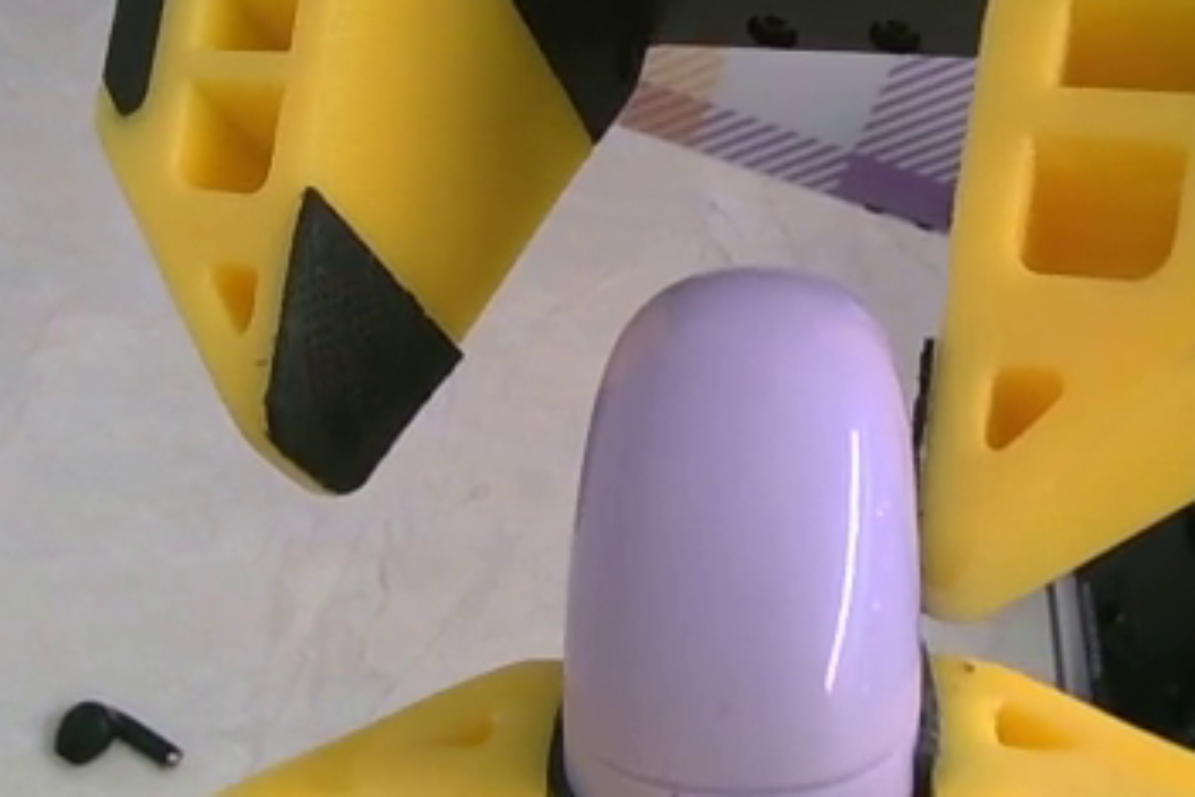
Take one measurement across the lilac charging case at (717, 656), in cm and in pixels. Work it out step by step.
True size ~ 1.9 cm
Endpoints: (565, 656), (918, 656)
Apparent size = 918 - 565 = 353 px
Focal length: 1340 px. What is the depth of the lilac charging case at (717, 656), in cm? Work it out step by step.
Depth = focal length * true size / apparent size = 1340 * 1.9 / 353 = 7.2 cm
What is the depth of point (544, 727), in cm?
7.8
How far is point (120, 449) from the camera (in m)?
0.440
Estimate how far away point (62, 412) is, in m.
0.444
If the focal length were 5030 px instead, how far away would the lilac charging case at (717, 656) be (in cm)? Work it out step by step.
Depth = focal length * true size / apparent size = 5030 * 1.9 / 353 = 27.1 cm
